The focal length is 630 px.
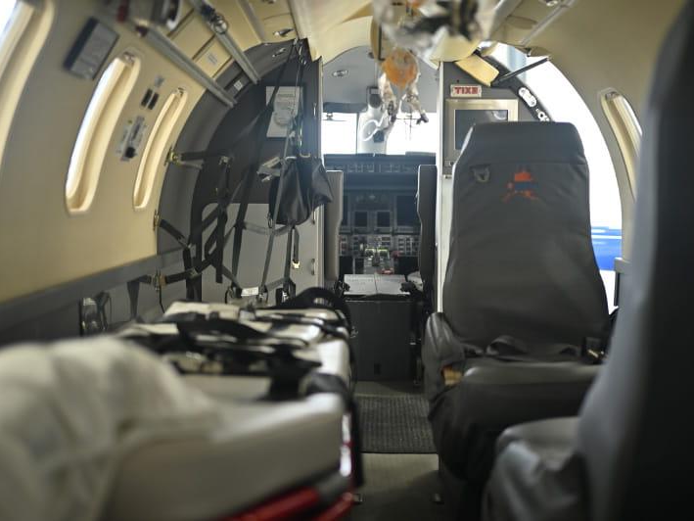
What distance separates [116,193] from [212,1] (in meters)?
1.64

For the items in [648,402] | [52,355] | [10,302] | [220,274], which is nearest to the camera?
[52,355]

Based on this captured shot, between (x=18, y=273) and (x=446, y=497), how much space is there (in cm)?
253

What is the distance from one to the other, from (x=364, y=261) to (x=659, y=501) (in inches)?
273

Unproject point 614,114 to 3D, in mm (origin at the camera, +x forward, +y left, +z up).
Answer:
(5099, -2168, 1187)

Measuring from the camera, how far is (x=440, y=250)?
6679 mm

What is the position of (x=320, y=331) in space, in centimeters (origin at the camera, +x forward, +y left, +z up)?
(246, 10, -27)

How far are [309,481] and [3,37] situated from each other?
2.60 meters

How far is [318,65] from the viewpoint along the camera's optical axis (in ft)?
22.4

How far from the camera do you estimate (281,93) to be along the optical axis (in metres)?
6.90

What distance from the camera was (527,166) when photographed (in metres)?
3.44

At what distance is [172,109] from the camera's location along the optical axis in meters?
5.56

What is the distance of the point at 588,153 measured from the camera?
689 centimetres

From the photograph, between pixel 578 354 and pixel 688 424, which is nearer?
pixel 688 424

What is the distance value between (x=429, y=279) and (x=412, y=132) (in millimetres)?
4228

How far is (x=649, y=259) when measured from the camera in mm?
1332

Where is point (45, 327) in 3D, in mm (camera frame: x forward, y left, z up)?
(3495, 1649, -367)

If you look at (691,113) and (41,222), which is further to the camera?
(41,222)

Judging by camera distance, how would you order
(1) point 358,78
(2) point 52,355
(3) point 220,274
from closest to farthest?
(2) point 52,355
(3) point 220,274
(1) point 358,78

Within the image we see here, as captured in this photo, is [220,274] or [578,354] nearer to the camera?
[578,354]

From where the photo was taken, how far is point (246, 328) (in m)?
2.10

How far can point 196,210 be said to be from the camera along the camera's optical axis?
699cm

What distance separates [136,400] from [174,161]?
16.9 feet
